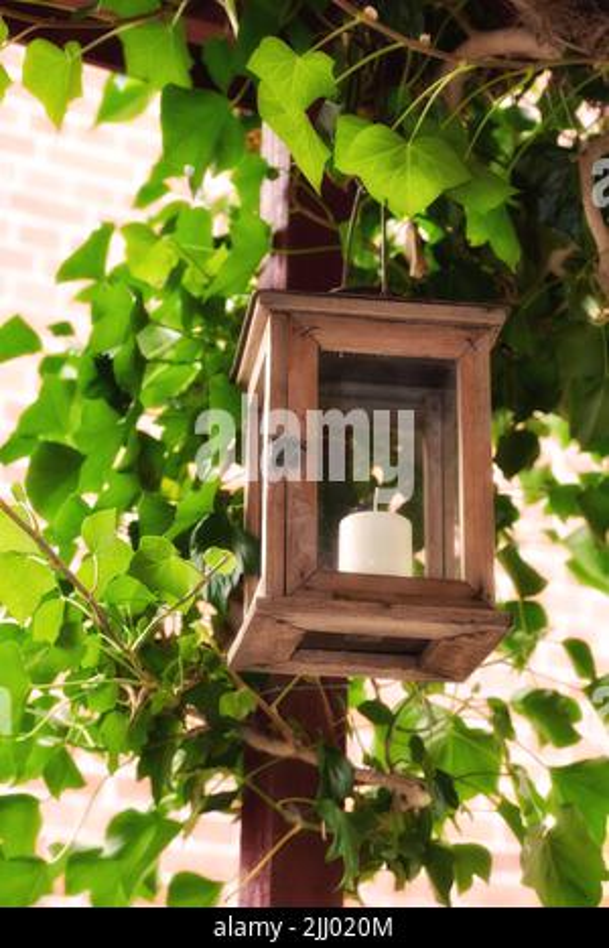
**Question:** How far into the scene is the lantern roof at pixel (362, 311), counting from the camera?
[A] 187 cm
[B] 132 cm
**Answer:** [A] 187 cm

**Question:** distance from camera to the white candle at pixel (376, 545)?
[A] 181 cm
[B] 101 cm
**Answer:** [A] 181 cm

**Question:** How far away does the wooden lantern at pixel (315, 510) sit from the point where this was shot?
[A] 885 cm
[B] 309 cm
[C] 523 cm
[D] 182 cm
**Answer:** [D] 182 cm

**Question:** What's farther from the viewpoint: the spot at pixel (220, 301) or the lantern base at pixel (370, 630)?
[A] the lantern base at pixel (370, 630)
[B] the spot at pixel (220, 301)
**Answer:** [B] the spot at pixel (220, 301)

